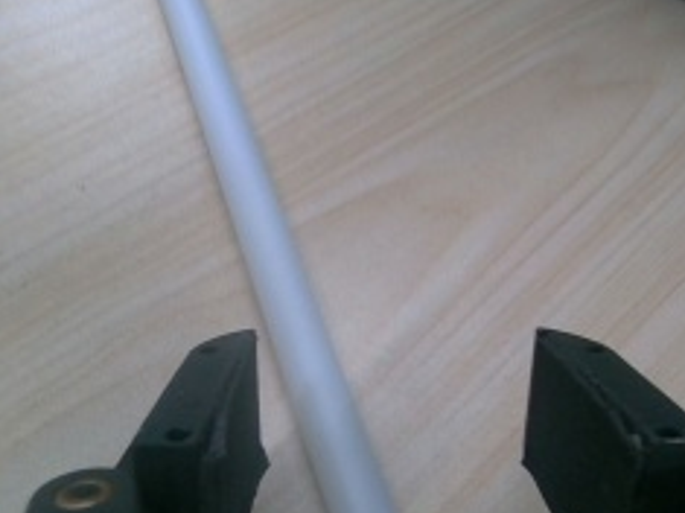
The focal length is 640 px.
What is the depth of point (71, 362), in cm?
13.7
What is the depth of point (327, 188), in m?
0.16
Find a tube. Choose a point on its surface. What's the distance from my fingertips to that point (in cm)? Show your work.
Where the fingertips would meet: at (389, 383), depth ≈ 11.4 cm
Tube: at (287, 269), depth ≈ 14.8 cm
Forward = object depth - fingertip depth = 14.8 - 11.4 = 3.4 cm
Right of the fingertips ≈ -2.1 cm
Down from the fingertips ≈ -2.4 cm
Distance = √(forward² + right² + down²) = √(3.4² + (-2.1)² + (-2.4)²) = 4.7 cm
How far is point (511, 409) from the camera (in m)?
0.14
